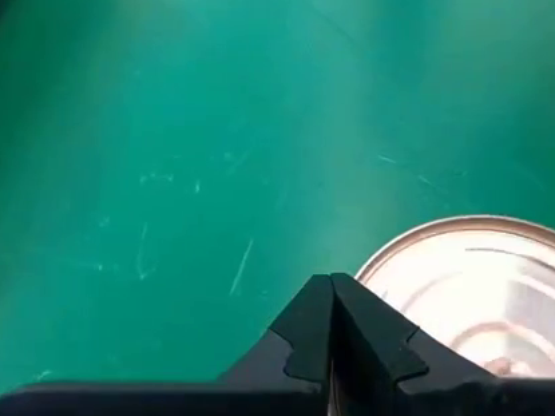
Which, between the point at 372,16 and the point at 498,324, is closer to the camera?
the point at 498,324

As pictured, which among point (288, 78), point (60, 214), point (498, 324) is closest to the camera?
point (498, 324)

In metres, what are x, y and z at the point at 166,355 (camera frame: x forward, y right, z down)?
(0.138, -0.035, 0.047)

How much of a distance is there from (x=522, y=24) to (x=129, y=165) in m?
0.180

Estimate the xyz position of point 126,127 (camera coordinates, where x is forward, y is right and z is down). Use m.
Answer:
(0.174, -0.059, -0.032)

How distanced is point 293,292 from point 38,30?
6.37 inches

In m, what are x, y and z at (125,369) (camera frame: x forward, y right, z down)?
(0.137, -0.048, 0.051)

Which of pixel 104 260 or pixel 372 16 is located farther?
pixel 372 16

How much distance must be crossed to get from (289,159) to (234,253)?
42 millimetres

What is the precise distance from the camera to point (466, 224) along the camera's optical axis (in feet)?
0.491

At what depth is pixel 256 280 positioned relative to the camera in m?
0.147

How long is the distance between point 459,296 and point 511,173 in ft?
0.183

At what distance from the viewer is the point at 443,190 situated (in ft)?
0.518

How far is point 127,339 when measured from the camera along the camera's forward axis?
0.140 meters

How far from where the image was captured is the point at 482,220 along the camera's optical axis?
15.1cm

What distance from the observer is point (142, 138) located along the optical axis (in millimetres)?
172

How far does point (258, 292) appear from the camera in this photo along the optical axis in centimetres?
14.5

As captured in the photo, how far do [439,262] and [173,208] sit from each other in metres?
0.095

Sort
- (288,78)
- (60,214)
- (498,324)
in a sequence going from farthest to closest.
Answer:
(288,78) → (60,214) → (498,324)

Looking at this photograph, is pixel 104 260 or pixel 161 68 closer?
pixel 104 260

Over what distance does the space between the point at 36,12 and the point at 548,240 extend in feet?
0.760

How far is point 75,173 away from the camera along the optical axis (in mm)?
166

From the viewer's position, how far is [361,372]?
0.237 ft
